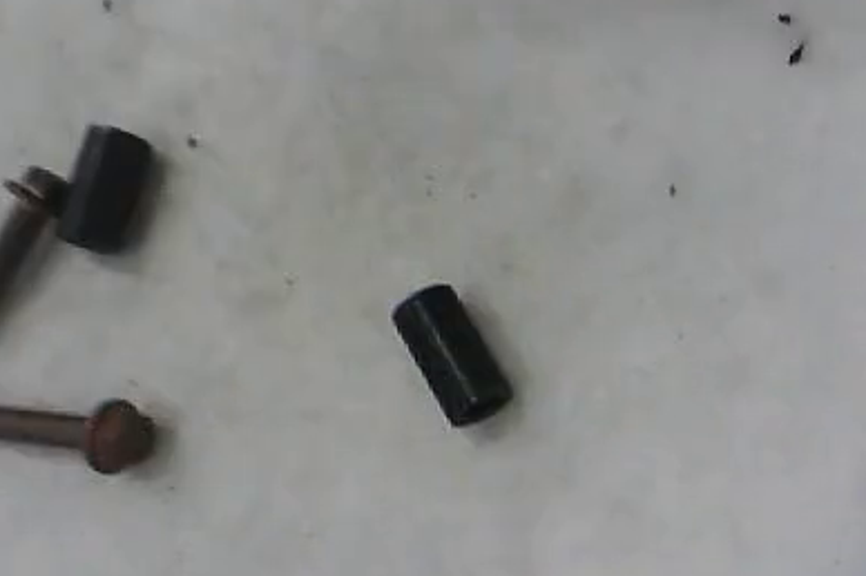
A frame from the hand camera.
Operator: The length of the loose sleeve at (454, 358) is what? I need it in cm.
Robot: 3.5 centimeters.
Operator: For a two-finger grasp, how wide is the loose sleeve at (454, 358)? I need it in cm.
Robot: 1.6 centimeters.
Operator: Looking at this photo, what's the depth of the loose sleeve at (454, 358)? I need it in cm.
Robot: 25.3 centimeters.
